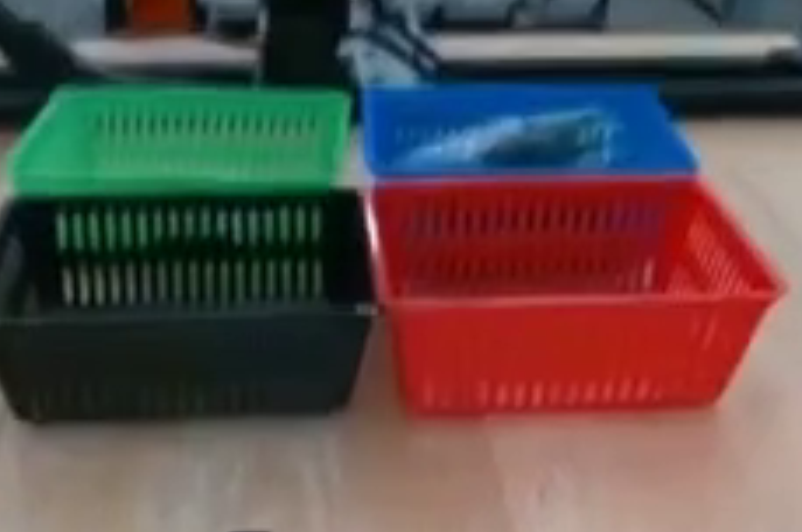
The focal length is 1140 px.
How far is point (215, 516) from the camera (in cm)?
39.1
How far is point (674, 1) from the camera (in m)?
3.347
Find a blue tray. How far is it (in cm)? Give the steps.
Pixel: (422, 113)
Edge pixels: (362, 134), (673, 127)
Span in the image = sqrt((673 - 362)**2 + (134 - 127)**2) = 311 px
Physical span ~ 14.9 cm
Depth = focal length * physical span / span in the image = 1140 * 14.9 / 311 = 54.6 cm
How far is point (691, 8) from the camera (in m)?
3.335
